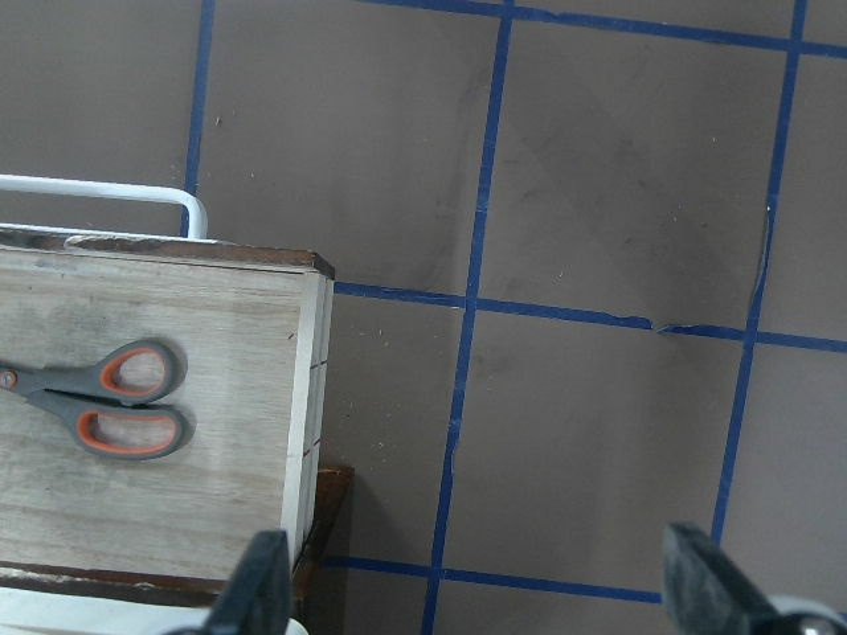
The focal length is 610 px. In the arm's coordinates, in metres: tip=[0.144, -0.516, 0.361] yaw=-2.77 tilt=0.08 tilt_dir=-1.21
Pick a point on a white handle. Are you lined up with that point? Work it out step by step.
White handle: at (9, 181)
Going straight down, the gripper lands at: (444, 378)
Error right in the picture ≈ -0.264 m
Error up in the picture ≈ 0.143 m
Picture right, in the arm's axes = (cos(yaw), sin(yaw)) = (cos(-2.77), sin(-2.77)) = (-0.932, -0.363)
Picture up, in the arm's axes = (-sin(yaw), cos(yaw)) = (0.363, -0.932)
Move = error right * picture right + error up * picture up = -0.264 * (-0.932, -0.363) + 0.143 * (0.363, -0.932) = (0.298, -0.037) m
New position = tip + move = (0.144, -0.516) + (0.298, -0.037) = (0.442, -0.553) m
Distance to move = sqrt(0.298^2 + (-0.037)^2) = 0.300 m
Lined up (within 0.02 m)? 0.300 >= 0.02, so no
